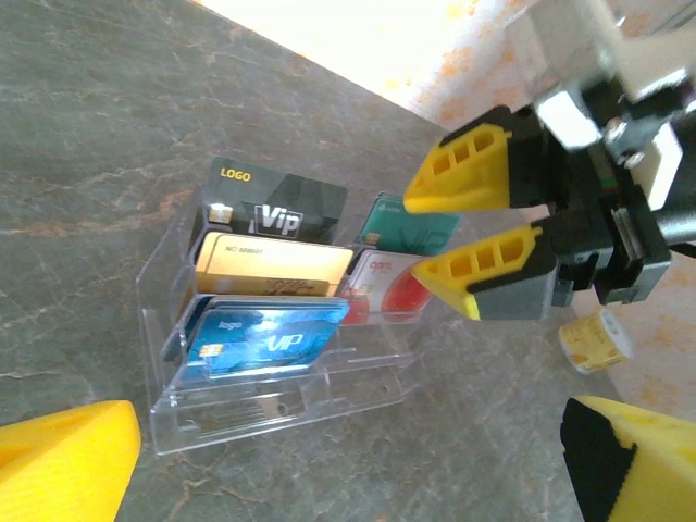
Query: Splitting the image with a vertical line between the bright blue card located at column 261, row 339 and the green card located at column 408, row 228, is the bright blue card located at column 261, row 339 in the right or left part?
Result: Left
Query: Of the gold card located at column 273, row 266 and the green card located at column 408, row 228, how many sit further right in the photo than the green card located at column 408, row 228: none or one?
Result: None
